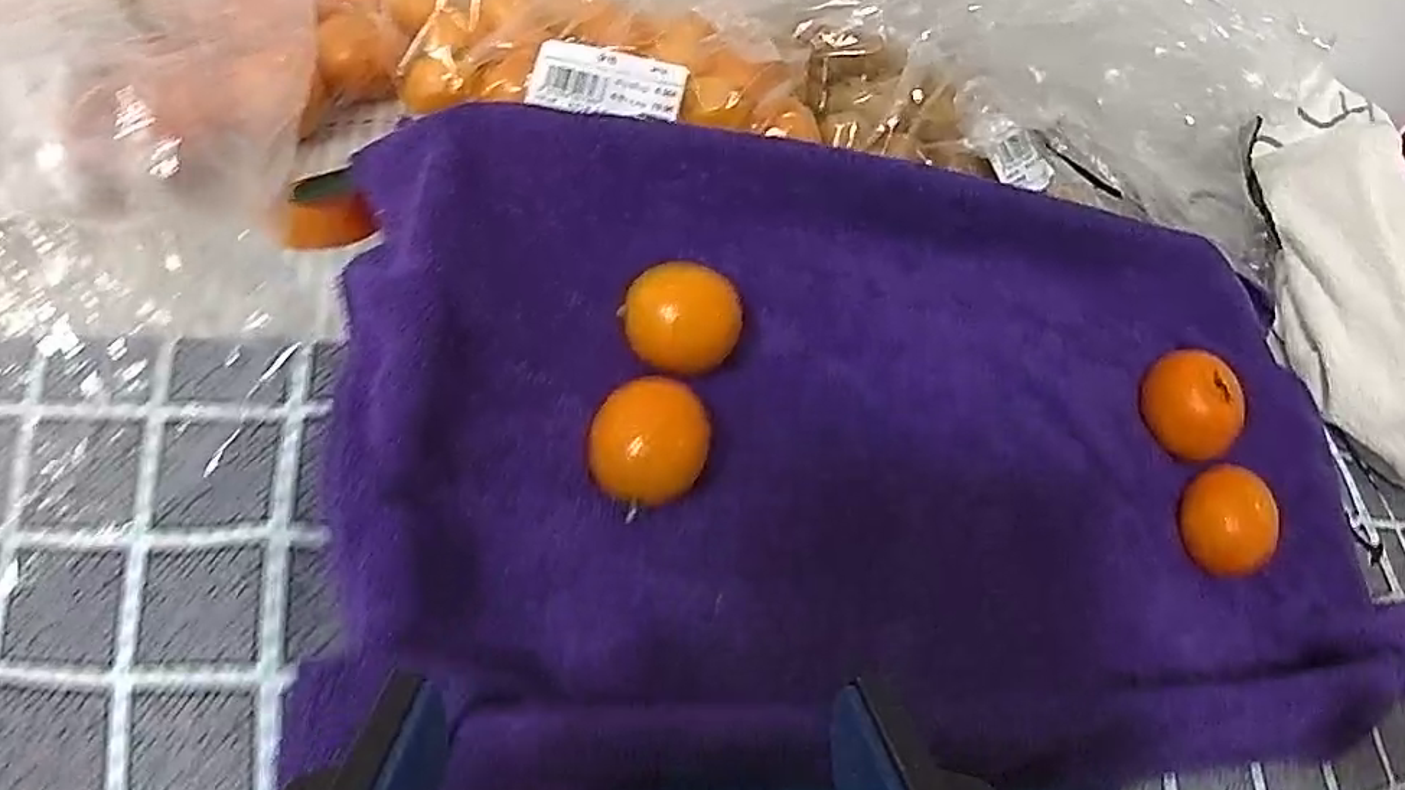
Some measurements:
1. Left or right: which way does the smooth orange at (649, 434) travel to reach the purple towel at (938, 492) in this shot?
right
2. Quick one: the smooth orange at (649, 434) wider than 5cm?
No
